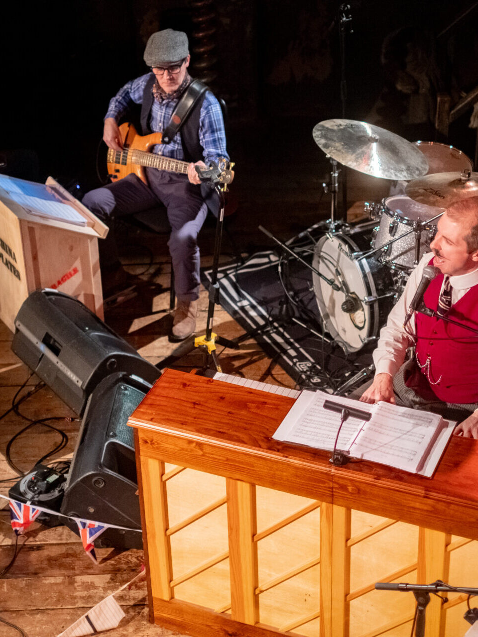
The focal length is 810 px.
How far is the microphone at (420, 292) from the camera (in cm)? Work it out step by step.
Edge pixels: (437, 267), (404, 323)
Real span across the line of sight ≈ 20.4 cm
Apparent span = √((437 - 404)² + (323 - 267)²) = 65 px
Depth = focal length · real span / apparent span = 810 · 20.4 / 65 = 254.2 cm
